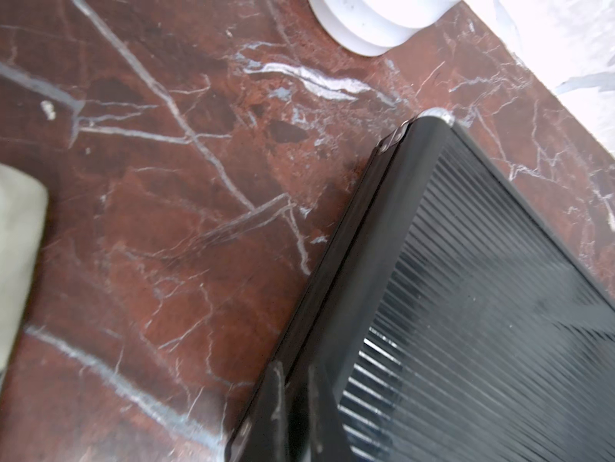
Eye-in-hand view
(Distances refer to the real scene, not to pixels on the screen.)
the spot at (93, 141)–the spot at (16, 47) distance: 5.0cm
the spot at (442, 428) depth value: 15.1cm
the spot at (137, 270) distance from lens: 13.3cm
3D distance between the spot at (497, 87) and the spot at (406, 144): 23.2cm
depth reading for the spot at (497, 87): 27.9cm
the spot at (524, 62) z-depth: 31.2cm
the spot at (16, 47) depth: 12.4cm
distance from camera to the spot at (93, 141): 13.2cm
